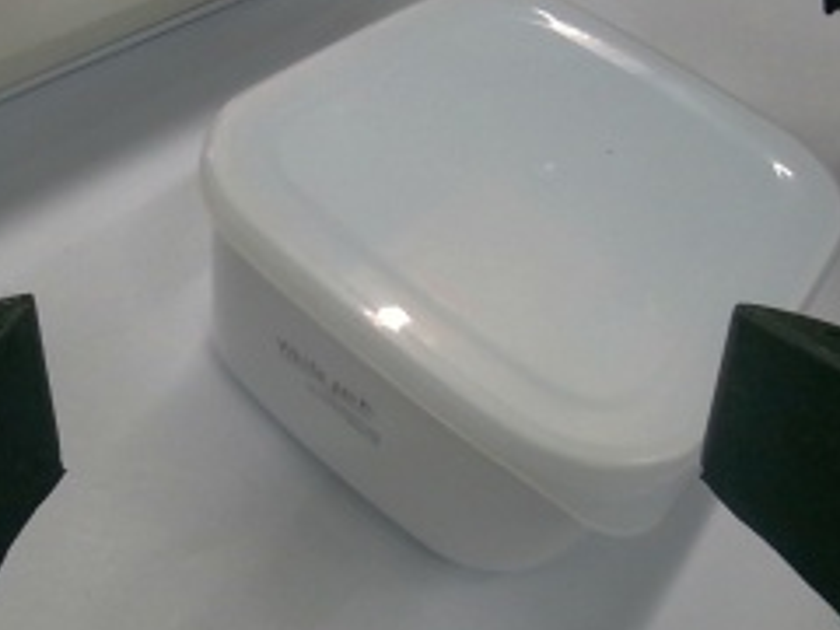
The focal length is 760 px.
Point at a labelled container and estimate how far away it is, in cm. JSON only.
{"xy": [505, 204], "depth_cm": 15.3}
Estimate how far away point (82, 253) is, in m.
0.21
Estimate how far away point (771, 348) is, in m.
0.08
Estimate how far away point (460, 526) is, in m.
0.17
